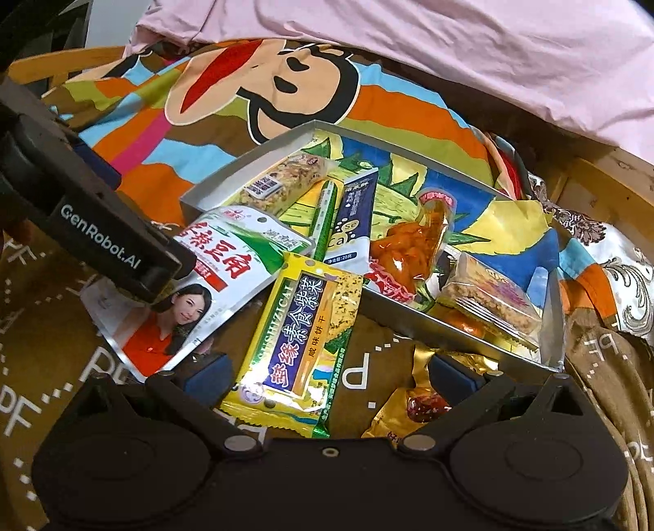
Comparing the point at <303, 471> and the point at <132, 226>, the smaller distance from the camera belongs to the point at <303, 471>.
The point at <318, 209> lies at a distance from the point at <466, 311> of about 165 mm.
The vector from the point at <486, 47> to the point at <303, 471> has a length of 666 mm.
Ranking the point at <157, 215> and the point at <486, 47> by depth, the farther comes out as the point at <486, 47>.
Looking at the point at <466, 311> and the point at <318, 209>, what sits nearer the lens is the point at <466, 311>.
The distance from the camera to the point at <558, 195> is 527 mm.
